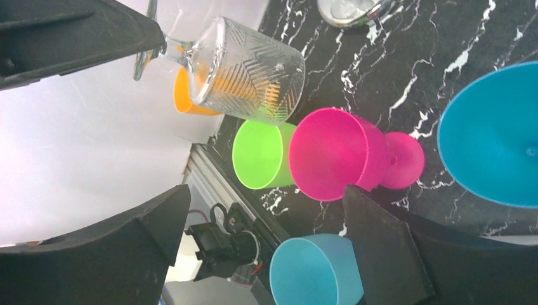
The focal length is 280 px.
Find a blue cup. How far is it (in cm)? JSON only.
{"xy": [488, 125], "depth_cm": 21.2}
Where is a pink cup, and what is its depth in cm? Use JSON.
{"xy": [344, 154], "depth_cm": 31.7}
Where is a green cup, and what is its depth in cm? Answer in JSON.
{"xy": [262, 140], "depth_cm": 34.3}
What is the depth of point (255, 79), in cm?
18.9
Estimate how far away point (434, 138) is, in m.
0.329
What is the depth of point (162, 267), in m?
0.111
